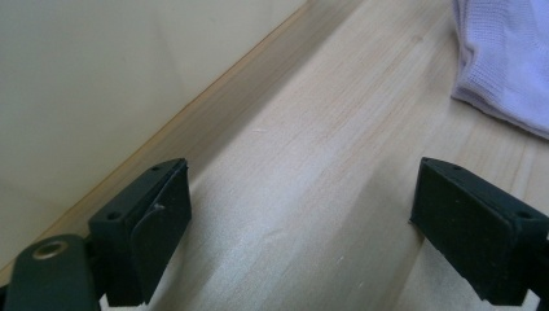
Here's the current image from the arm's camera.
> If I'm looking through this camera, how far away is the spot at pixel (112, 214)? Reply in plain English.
6.0 centimetres from the camera.
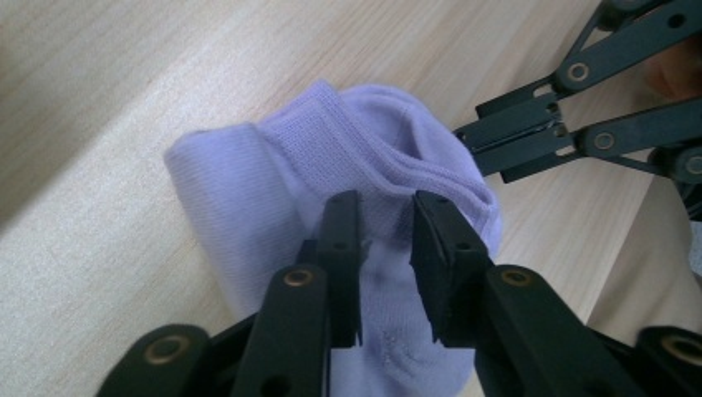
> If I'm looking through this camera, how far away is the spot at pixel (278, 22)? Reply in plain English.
11.8 centimetres from the camera.
